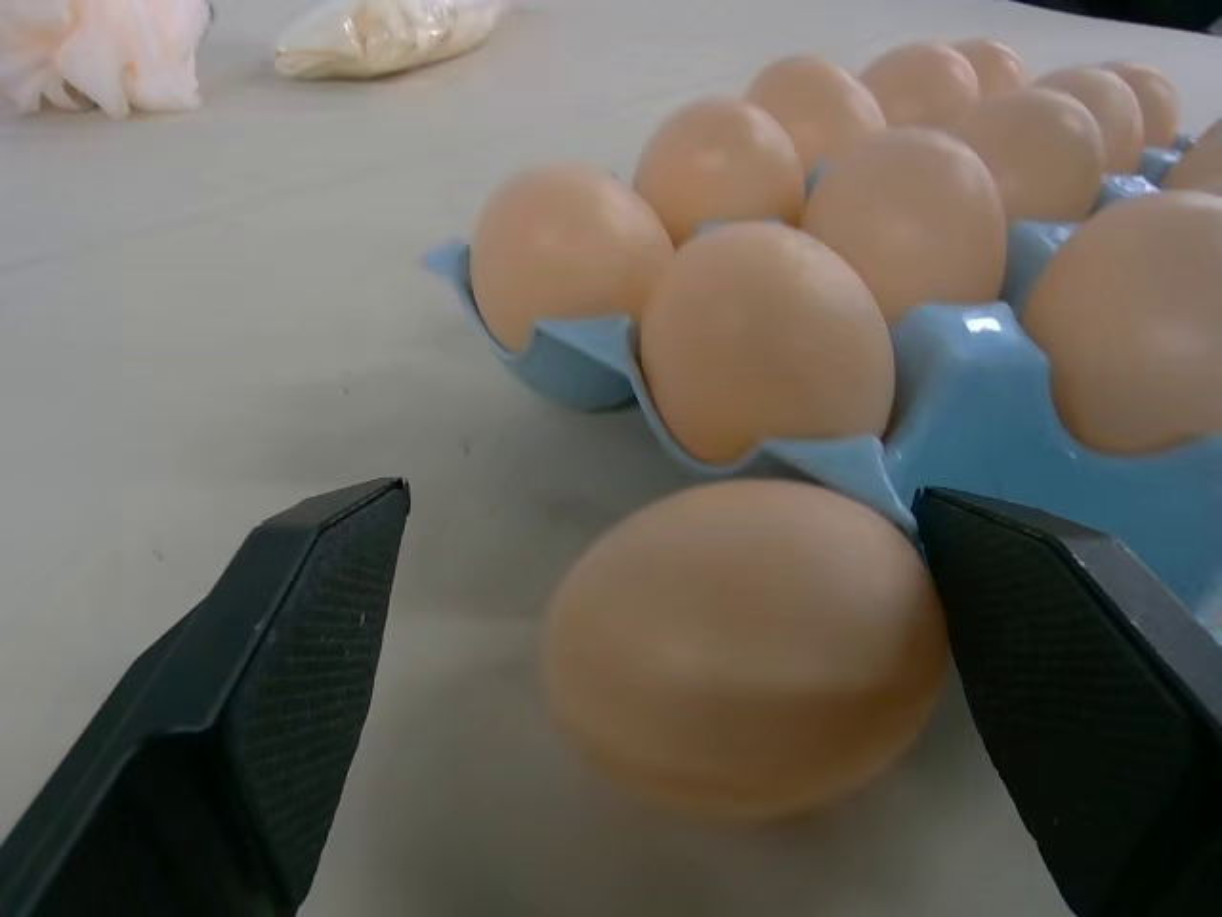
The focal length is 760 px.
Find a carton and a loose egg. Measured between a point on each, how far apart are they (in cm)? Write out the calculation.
Carton: pixel (965, 390), depth ≈ 12.0 cm
Loose egg: pixel (745, 640), depth ≈ 8.1 cm
Offset across the image ≈ 5.2 cm
Depth offset = 12.0 - 8.1 = 3.9 cm
Straight-line distance = sqrt(offset across the image^2 + depth offset^2) = sqrt(5.2^2 + 3.9^2) = 6.5 cm
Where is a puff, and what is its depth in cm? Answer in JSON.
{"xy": [105, 48], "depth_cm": 30.7}
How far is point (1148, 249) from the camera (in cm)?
12.4
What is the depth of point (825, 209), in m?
0.148
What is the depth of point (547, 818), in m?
0.097
